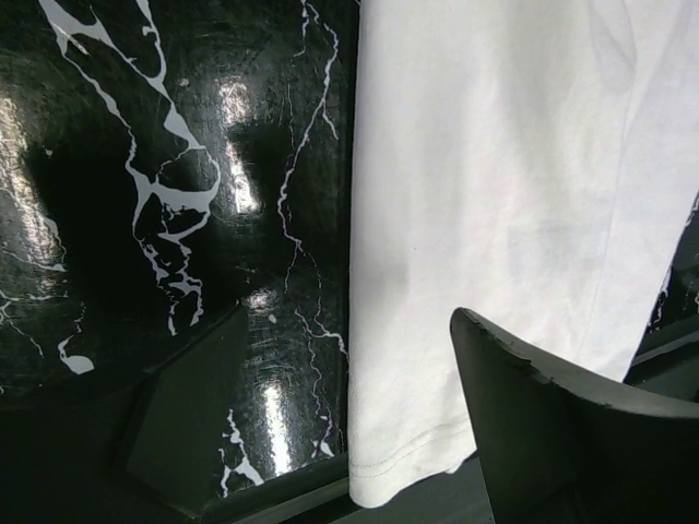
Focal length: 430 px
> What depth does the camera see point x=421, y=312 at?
That's 18.1cm.
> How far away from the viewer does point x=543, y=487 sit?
Estimated at 8.2cm.
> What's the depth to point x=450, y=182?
16.2cm.
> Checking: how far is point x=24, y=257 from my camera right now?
The depth is 11.7cm.
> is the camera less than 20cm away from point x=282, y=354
yes
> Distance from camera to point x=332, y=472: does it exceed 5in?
yes
